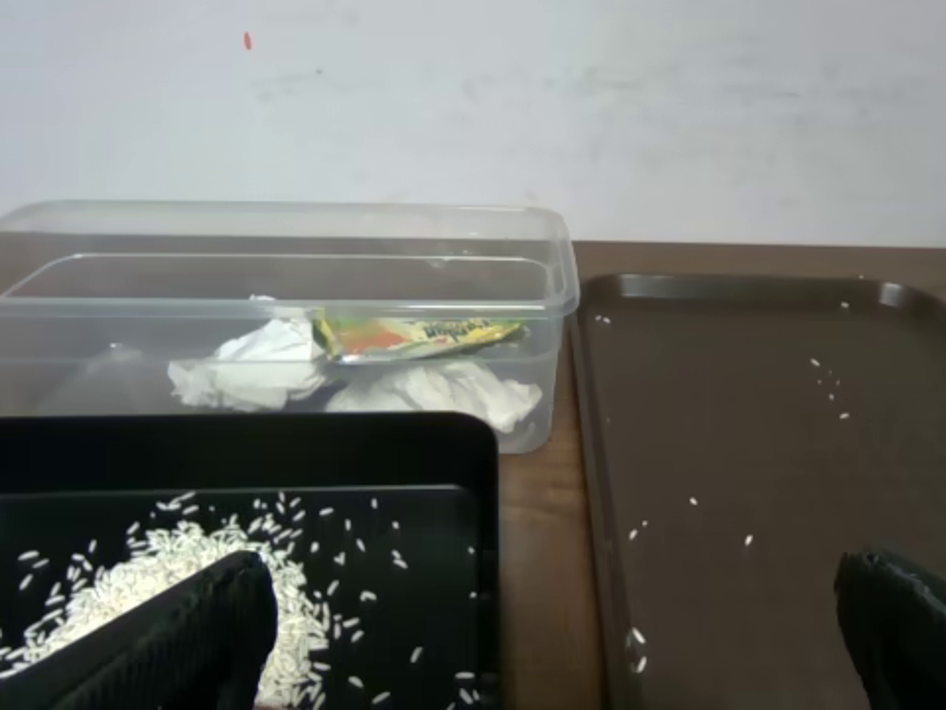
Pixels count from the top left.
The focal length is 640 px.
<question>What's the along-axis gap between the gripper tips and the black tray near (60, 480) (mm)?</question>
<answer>180 mm</answer>
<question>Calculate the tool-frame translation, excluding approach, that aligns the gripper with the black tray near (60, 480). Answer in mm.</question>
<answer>left by 241 mm; down by 118 mm</answer>
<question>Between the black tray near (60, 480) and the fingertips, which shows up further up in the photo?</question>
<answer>the black tray near (60, 480)</answer>
